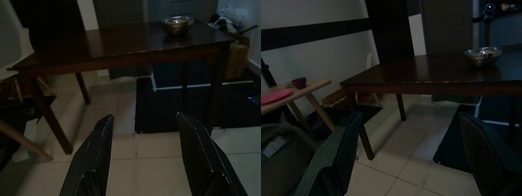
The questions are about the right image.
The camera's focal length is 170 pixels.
width of the small dark red cup at (299, 83), in mm? Answer in a sentence.
Answer: I'd put it at 75 mm.
Find the real distance, not the image one, between the light wooden side table at (314, 86) and the pink plate at (275, 96). (Unit: mm) Tell me briefly.
Answer: Approximately 222 mm.
